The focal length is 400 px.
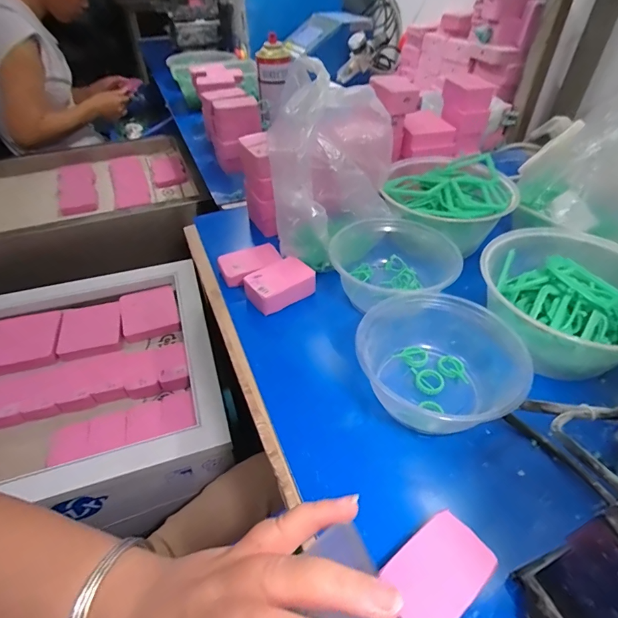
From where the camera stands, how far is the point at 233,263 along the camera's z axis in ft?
1.56

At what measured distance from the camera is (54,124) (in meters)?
1.03

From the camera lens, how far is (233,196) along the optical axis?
629 mm

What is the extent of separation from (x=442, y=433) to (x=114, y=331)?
0.55 metres

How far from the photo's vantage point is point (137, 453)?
48.1 centimetres

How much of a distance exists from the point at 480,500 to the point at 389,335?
0.15 m

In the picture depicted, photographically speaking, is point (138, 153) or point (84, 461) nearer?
point (84, 461)

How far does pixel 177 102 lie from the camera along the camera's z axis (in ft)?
3.25

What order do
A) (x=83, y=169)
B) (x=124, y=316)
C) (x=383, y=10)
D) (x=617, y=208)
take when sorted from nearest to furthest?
1. (x=617, y=208)
2. (x=124, y=316)
3. (x=83, y=169)
4. (x=383, y=10)

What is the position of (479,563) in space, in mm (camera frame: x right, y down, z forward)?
(107, 160, 250)

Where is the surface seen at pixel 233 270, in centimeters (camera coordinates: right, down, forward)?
(-8.9, -4.5, 46.7)

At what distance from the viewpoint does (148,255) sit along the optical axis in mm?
851

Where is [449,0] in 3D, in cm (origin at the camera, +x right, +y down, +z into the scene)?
(34.9, -76.3, 98.2)

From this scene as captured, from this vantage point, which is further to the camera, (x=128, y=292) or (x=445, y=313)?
(x=128, y=292)

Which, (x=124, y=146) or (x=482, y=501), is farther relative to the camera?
(x=124, y=146)

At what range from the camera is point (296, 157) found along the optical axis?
376 mm

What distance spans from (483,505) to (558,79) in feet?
2.50

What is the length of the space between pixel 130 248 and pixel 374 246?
1.878ft

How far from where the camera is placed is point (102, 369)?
0.60 m

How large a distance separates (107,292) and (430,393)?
598 millimetres

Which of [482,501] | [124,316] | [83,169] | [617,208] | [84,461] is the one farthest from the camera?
[83,169]

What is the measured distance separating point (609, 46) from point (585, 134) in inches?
13.51

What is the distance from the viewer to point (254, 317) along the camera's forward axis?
43.2cm
